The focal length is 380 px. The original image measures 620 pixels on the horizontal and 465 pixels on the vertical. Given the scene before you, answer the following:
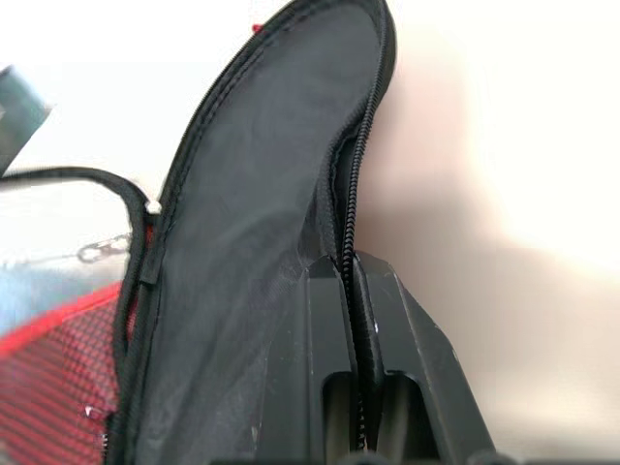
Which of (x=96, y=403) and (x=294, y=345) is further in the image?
(x=96, y=403)

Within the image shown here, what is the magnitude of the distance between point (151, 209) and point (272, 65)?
10.7cm

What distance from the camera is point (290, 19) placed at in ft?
0.708

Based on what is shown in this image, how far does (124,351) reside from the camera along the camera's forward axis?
0.607 ft

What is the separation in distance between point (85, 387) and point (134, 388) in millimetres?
27

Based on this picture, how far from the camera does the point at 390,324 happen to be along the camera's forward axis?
0.067 metres

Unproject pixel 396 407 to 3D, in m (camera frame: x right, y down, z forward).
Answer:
(0.015, 0.029, 0.063)

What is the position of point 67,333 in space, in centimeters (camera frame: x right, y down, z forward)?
(-12.4, 5.3, 19.7)

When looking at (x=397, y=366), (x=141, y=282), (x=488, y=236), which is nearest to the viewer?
(x=397, y=366)

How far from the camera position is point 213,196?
208 mm

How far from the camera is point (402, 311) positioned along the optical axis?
0.069 m

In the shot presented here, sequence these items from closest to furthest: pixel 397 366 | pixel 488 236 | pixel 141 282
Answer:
pixel 397 366 → pixel 488 236 → pixel 141 282

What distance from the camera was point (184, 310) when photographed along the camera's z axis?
7.17 inches

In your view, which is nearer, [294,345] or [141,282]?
[294,345]

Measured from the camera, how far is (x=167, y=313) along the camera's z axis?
7.38 inches

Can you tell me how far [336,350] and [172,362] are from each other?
0.134 m

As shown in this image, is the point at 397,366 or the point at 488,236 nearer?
the point at 397,366

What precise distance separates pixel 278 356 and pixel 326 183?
0.165 ft

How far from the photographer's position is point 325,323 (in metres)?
0.067

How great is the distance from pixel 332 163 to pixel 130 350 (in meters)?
0.144

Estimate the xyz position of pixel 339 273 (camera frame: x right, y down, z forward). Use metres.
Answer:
(0.007, 0.008, 0.079)

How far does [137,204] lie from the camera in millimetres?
228
